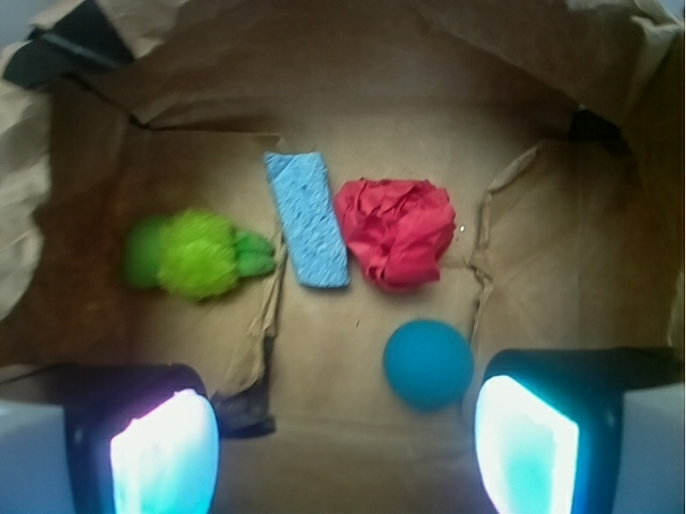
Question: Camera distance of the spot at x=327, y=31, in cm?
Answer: 16 centimetres

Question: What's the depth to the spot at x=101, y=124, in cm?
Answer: 16 centimetres

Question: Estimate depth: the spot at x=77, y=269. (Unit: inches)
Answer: 7 inches

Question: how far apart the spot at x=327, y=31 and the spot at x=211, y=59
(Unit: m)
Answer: 0.06 metres

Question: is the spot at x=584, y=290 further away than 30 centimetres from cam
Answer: no

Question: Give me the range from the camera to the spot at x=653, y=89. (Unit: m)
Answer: 0.10 metres

